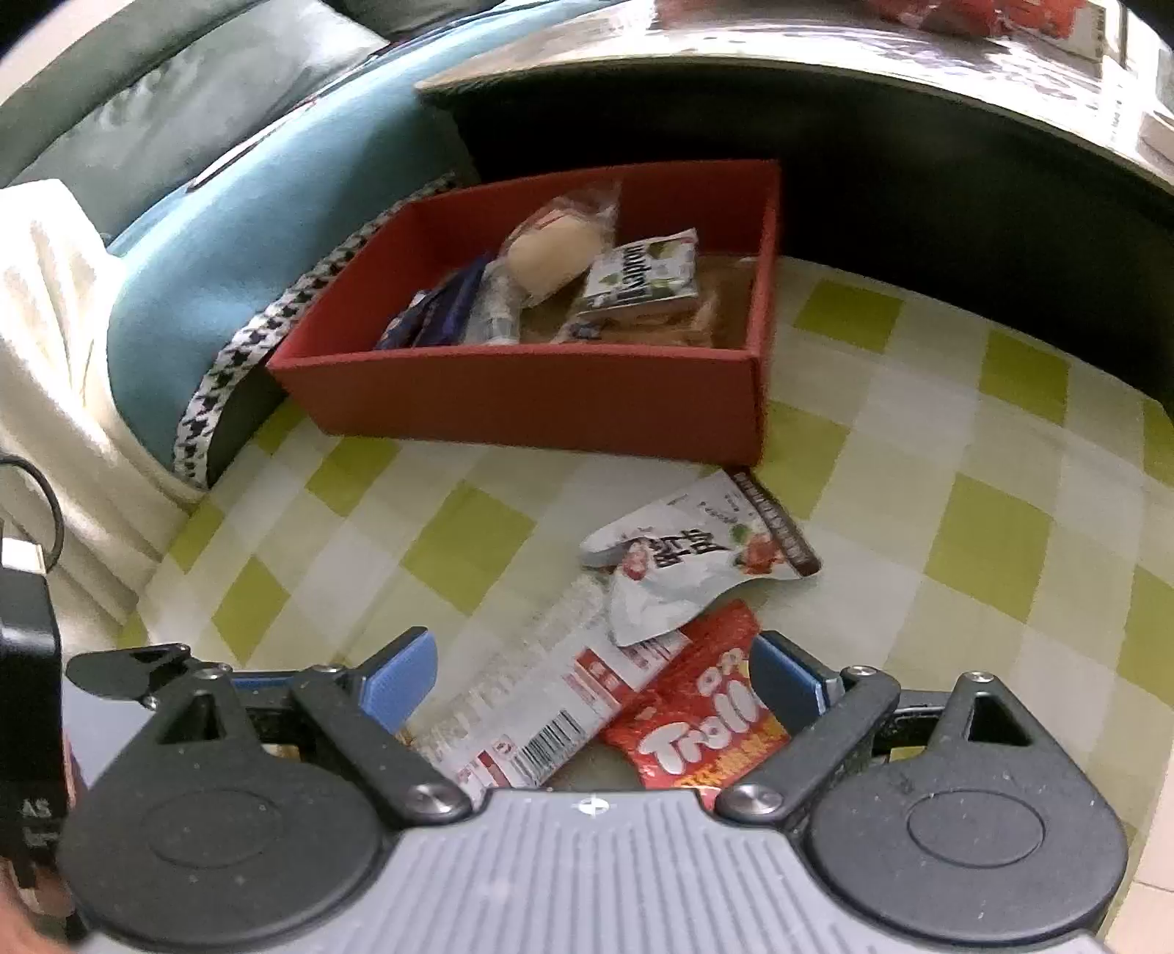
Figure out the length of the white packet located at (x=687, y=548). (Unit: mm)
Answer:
I'd say 82 millimetres.
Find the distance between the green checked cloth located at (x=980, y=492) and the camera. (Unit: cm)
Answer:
It's 21.0 centimetres away.
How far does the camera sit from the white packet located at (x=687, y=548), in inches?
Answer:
It's 8.7 inches away.
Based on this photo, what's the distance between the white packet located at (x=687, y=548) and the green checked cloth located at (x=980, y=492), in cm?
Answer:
Straight line: 14.4 centimetres.
